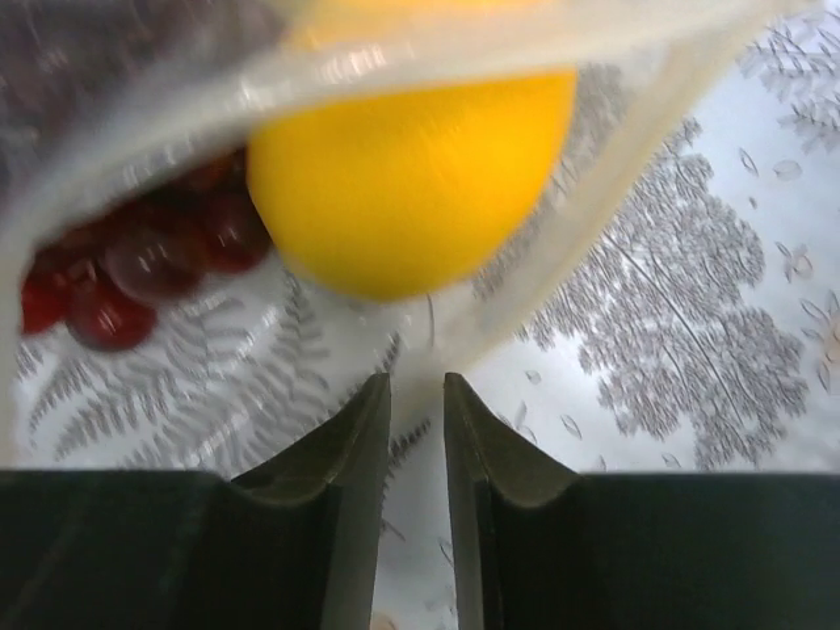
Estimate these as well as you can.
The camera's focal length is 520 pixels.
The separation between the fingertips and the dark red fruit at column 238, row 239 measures 63mm.
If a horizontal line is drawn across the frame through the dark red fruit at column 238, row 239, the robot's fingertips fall below it.
